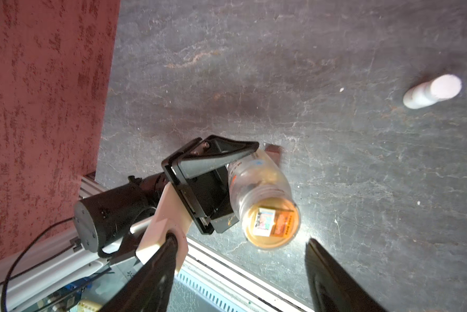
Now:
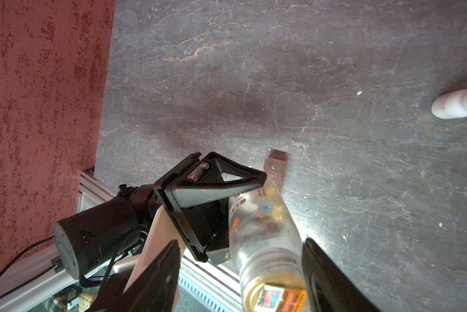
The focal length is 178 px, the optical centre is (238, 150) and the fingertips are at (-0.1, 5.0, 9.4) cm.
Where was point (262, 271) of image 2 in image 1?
[257, 198]
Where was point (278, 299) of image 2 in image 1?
[271, 221]
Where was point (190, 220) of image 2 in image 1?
[195, 193]
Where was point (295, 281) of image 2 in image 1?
[284, 205]
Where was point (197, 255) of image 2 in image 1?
[203, 228]
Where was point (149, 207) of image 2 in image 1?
[157, 190]
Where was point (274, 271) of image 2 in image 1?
[266, 195]
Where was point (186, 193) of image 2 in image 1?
[190, 164]
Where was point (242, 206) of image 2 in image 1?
[239, 166]
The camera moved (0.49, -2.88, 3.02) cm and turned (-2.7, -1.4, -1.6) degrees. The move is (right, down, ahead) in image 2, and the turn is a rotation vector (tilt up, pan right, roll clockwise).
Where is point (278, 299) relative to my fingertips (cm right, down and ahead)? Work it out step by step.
Same point in image 1: (271, 221)
Lens distortion: small
Without the rotation = (271, 221) rotated by (2.7, 1.4, 1.6) degrees = (273, 213)
Disparity in y = 213 − 299 = -86 px
Pixels from centre = 213 − 150 = 63 px
Depth = (focal length × move down − pixels from centre × move ahead) ÷ disparity = (178 × (-2.88) − 63 × 3.02) ÷ (-86) = (-512.64 − 190.26) ÷ (-86) = -702.9 ÷ (-86) = 8.2 cm
Right of the camera ≈ 1.9 cm
Down from the camera ≈ 6.4 cm
From the fingertips = (right, down, depth) − fingertips = (1.9, 6.4, 8.2) − (-0.1, 5.0, 9.4) = (2.0, 1.4, -1.2) cm
Would the fingertips close on that exact spot? yes
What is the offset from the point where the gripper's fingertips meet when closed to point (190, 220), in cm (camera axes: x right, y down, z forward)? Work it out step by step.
Same point in image 1: (195, 193)
Lens distortion: small
Without the rotation = (195, 193) rotated by (2.7, 1.4, 1.6) degrees = (199, 183)
Disparity in y = 183 − 220 = -37 px
Pixels from centre = 183 − 150 = 33 px
Depth = (focal length × move down − pixels from centre × move ahead) ÷ disparity = (178 × (-2.88) − 33 × 3.02) ÷ (-37) = (-512.64 − 99.66) ÷ (-37) = -612.3 ÷ (-37) = 16.5 cm
Right of the camera ≈ -4.5 cm
Down from the camera ≈ 6.2 cm
From the fingertips = (right, down, depth) − fingertips = (-4.5, 6.2, 16.5) − (-0.1, 5.0, 9.4) = (-4.4, 1.2, 7.1) cm
Would the fingertips close on that exact spot? no
